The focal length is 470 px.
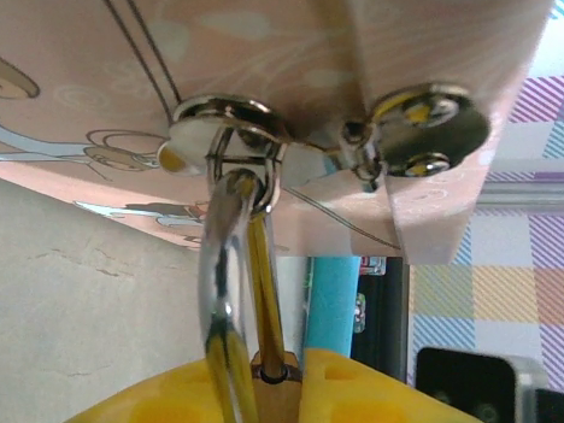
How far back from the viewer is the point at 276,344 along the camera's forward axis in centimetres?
8.1

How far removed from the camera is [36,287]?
0.106 meters

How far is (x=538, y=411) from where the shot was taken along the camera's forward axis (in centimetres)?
16.7

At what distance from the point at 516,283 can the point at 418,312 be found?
0.155 m

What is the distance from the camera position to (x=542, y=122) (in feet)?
2.147

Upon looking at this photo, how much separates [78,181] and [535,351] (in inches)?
29.85

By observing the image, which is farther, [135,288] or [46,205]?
[135,288]

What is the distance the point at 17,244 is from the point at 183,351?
8.9 cm

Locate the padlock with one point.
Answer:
(224, 271)

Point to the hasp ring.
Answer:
[245, 146]

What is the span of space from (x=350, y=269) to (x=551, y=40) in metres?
0.382

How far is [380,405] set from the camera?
0.236ft

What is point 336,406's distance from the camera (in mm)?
70

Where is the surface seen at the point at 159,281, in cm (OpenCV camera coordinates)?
(-4.1, 2.3, 15.7)

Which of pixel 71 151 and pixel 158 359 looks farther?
pixel 158 359

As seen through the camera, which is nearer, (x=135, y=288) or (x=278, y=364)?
(x=278, y=364)

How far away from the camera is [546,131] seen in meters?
0.672

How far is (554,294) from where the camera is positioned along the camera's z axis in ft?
2.379

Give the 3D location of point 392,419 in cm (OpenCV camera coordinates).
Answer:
(1.6, 3.1, 7.2)
